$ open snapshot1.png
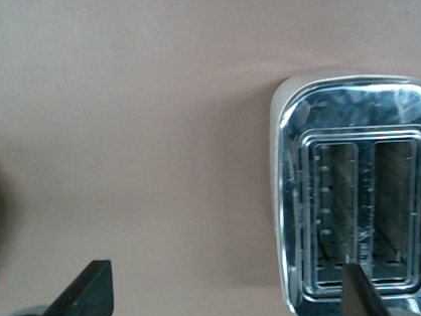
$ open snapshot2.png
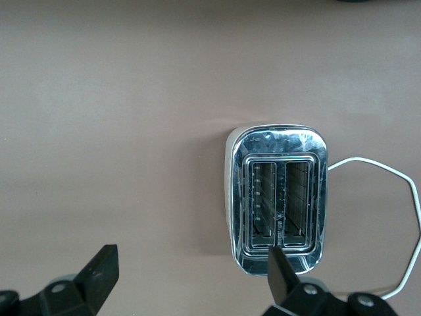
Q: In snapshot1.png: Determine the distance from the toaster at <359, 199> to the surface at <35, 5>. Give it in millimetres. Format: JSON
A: {"value_mm": 457}
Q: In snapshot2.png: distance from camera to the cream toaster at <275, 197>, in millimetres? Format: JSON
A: {"value_mm": 404}
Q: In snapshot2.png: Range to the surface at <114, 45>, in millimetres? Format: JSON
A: {"value_mm": 538}
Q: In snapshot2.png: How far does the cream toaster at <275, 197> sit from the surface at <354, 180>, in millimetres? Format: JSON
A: {"value_mm": 287}
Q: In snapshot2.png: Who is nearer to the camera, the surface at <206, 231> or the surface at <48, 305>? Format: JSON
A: {"value": "surface at <48, 305>"}
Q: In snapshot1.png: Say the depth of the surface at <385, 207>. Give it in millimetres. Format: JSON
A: {"value_mm": 405}
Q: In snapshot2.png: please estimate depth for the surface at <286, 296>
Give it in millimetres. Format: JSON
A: {"value_mm": 112}
